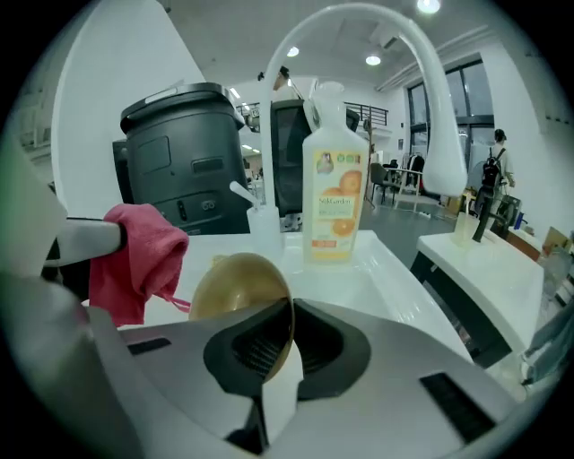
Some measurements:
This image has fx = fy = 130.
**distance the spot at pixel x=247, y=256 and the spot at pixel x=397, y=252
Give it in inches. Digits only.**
68.9

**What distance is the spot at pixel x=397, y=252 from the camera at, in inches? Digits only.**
51.4

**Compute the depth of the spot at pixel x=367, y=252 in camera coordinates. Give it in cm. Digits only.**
27.1

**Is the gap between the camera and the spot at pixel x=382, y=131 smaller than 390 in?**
yes

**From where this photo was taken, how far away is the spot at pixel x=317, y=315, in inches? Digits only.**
3.0

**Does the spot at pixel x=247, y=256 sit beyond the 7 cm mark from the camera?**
yes

